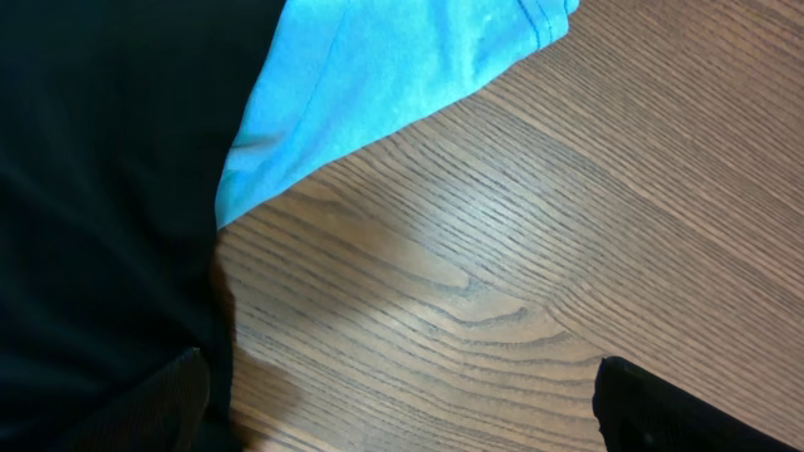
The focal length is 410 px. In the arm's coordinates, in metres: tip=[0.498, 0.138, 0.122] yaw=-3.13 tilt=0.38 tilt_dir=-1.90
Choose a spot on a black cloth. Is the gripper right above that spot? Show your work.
Black cloth: pixel (130, 73)
Going straight down, the gripper lands at: (370, 265)
Gap right in the image ~ -0.110 m
Gap up in the image ~ 0.093 m
Image right, in the arm's axes = (cos(yaw), sin(yaw)) = (cos(-3.13), sin(-3.13)) = (-1.000, -0.012)
Image up, in the arm's axes = (-sin(yaw), cos(yaw)) = (0.012, -1.000)
Move = gap right * image right + gap up * image up = -0.110 * (-1.000, -0.012) + 0.093 * (0.012, -1.000) = (0.111, -0.092) m
Target = tip + move = (0.498, 0.138) + (0.111, -0.092) = (0.609, 0.046) m
Distance to move = sqrt(0.111**2 + (-0.092)**2) = 0.144 m
Lined up (within 0.02 m)? 0.144 >= 0.02, so no
